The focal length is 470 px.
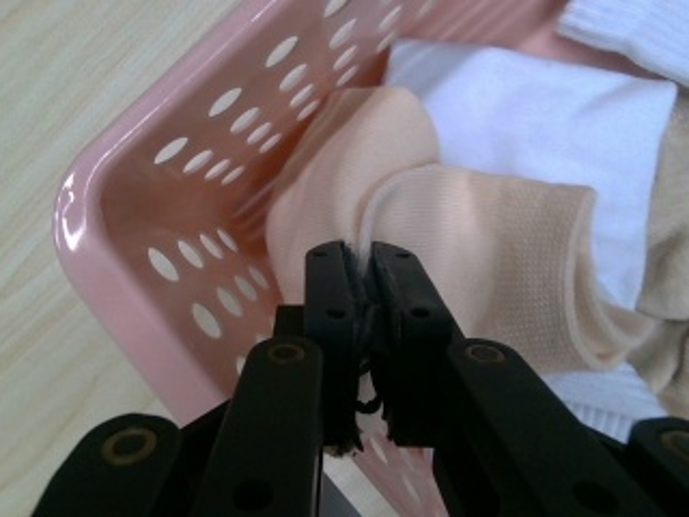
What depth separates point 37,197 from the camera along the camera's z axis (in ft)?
0.545

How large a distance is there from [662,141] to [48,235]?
0.206 metres

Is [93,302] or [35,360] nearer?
[93,302]

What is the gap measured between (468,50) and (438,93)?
1.6cm

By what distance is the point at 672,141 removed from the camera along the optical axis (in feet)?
0.481

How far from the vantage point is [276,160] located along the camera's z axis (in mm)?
156

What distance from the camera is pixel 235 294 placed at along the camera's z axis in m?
0.122

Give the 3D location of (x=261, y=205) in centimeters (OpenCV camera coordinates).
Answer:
(-3.0, -1.9, 16.5)

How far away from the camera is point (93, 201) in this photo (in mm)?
83

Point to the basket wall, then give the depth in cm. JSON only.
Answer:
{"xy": [130, 248], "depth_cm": 8.9}

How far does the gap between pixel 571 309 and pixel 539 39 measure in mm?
95

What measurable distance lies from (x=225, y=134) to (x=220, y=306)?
0.134 feet

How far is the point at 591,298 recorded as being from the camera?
0.110m

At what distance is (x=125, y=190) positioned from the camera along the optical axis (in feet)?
0.299

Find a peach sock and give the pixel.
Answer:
(496,268)

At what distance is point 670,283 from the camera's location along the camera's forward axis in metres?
0.148

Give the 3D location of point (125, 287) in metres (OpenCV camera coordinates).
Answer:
(-0.041, 0.005, 0.084)

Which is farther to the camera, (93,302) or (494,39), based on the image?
(494,39)

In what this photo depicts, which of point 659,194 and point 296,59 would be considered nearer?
point 296,59
